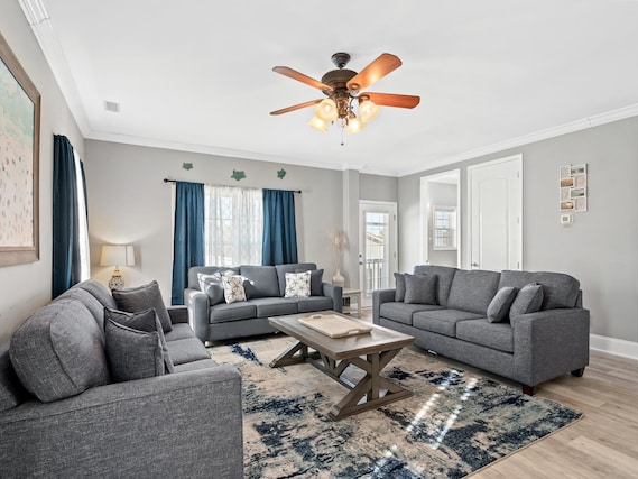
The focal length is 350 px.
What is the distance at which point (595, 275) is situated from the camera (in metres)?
3.97

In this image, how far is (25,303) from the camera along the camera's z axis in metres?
2.02

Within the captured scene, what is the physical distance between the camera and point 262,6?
2.09 m

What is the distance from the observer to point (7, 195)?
1.73 m

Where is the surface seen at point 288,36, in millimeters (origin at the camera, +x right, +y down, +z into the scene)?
(-205, -1374, 2383)

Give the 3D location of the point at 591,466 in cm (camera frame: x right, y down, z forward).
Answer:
(150, 125, 192)

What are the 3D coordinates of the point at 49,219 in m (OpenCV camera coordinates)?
(-1.97, -0.15, 2.59)

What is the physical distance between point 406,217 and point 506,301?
3817 millimetres

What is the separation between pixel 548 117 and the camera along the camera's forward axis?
12.8 ft

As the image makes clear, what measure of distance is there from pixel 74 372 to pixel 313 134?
147 inches

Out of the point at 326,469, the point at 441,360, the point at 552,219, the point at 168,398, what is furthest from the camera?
the point at 552,219

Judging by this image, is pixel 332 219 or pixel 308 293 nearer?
pixel 308 293

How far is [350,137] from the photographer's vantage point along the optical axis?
15.4 ft

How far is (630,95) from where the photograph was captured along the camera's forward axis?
3.36m

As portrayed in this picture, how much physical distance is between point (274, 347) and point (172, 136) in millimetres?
3020

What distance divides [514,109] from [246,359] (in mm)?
3849

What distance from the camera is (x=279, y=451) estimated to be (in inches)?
81.6

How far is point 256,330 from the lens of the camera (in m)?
4.37

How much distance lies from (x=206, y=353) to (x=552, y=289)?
121 inches

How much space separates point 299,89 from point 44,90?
6.23 feet

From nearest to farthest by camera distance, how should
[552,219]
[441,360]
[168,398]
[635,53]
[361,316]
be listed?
[168,398] < [635,53] < [441,360] < [552,219] < [361,316]

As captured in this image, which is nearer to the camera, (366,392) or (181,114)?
(366,392)

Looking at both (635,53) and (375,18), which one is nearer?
(375,18)
